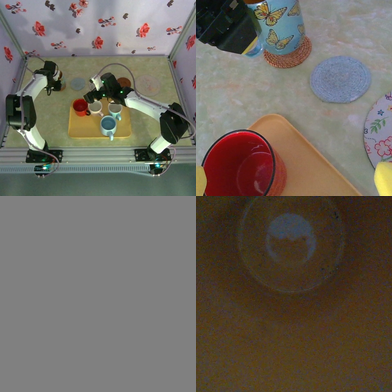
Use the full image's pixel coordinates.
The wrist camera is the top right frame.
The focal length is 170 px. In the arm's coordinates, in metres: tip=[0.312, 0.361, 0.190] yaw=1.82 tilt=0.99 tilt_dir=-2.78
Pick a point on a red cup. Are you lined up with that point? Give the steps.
Red cup: at (239, 168)
Spot straight below the gripper: (312, 194)
Offset right in the image ≈ -0.108 m
Offset up in the image ≈ 0.038 m
Image right, in the arm's axes = (cos(yaw), sin(yaw)) = (cos(1.82), sin(1.82)) = (-0.247, 0.969)
Image up, in the arm's axes = (-sin(yaw), cos(yaw)) = (-0.969, -0.247)
Move = offset right × image right + offset up × image up = -0.108 × (-0.247, 0.969) + 0.038 × (-0.969, -0.247) = (-0.010, -0.114) m
Goal = tip + move = (0.312, 0.361) + (-0.010, -0.114) = (0.302, 0.247) m
Length of the move = √((-0.010)² + (-0.114)²) = 0.114 m
Lined up (within 0.02 m)? 0.114 ≥ 0.02, so no
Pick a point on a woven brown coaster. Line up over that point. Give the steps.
Woven brown coaster: at (289, 57)
Spot straight below the gripper: (312, 194)
Offset right in the image ≈ -0.022 m
Offset up in the image ≈ 0.258 m
Image right, in the arm's axes = (cos(yaw), sin(yaw)) = (cos(1.82), sin(1.82)) = (-0.247, 0.969)
Image up, in the arm's axes = (-sin(yaw), cos(yaw)) = (-0.969, -0.247)
Move = offset right × image right + offset up × image up = -0.022 × (-0.247, 0.969) + 0.258 × (-0.969, -0.247) = (-0.245, -0.085) m
Goal = tip + move = (0.312, 0.361) + (-0.245, -0.085) = (0.067, 0.276) m
Length of the move = √((-0.245)² + (-0.085)²) = 0.259 m
Lined up before moving (within 0.02 m)? 0.259 ≥ 0.02, so no
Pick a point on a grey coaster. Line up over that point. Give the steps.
Grey coaster: at (340, 79)
Spot straight below the gripper: (312, 194)
Offset right in the image ≈ 0.069 m
Offset up in the image ≈ 0.187 m
Image right, in the arm's axes = (cos(yaw), sin(yaw)) = (cos(1.82), sin(1.82)) = (-0.247, 0.969)
Image up, in the arm's axes = (-sin(yaw), cos(yaw)) = (-0.969, -0.247)
Move = offset right × image right + offset up × image up = 0.069 × (-0.247, 0.969) + 0.187 × (-0.969, -0.247) = (-0.198, 0.021) m
Goal = tip + move = (0.312, 0.361) + (-0.198, 0.021) = (0.114, 0.382) m
Length of the move = √((-0.198)² + 0.021²) = 0.199 m
Lined up before moving (within 0.02 m)? 0.199 ≥ 0.02, so no
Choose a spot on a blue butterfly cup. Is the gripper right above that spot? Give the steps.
Blue butterfly cup: at (281, 26)
Spot straight below the gripper: (312, 194)
Offset right in the image ≈ -0.018 m
Offset up in the image ≈ 0.218 m
Image right, in the arm's axes = (cos(yaw), sin(yaw)) = (cos(1.82), sin(1.82)) = (-0.247, 0.969)
Image up, in the arm's axes = (-sin(yaw), cos(yaw)) = (-0.969, -0.247)
Move = offset right × image right + offset up × image up = -0.018 × (-0.247, 0.969) + 0.218 × (-0.969, -0.247) = (-0.207, -0.071) m
Goal = tip + move = (0.312, 0.361) + (-0.207, -0.071) = (0.105, 0.290) m
Length of the move = √((-0.207)² + (-0.071)²) = 0.219 m
Lined up (within 0.02 m)? 0.219 ≥ 0.02, so no
